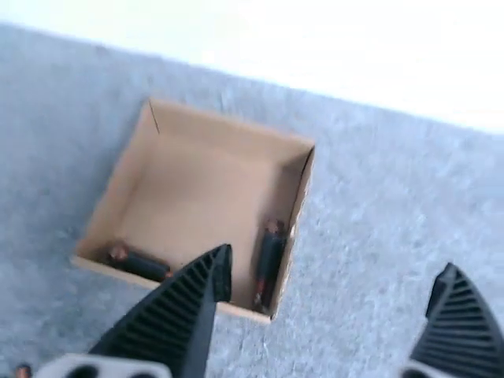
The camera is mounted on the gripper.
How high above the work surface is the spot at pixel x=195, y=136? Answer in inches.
0.6 in
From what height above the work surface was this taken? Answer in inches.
12.4 in
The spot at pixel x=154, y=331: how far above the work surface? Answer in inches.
8.7 in
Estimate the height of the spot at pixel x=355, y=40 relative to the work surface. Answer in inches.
3.0 in
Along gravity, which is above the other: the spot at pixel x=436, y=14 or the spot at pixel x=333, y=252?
The spot at pixel x=436, y=14
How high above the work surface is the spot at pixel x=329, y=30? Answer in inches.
3.2 in
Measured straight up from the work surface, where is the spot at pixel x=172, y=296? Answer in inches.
8.3 in
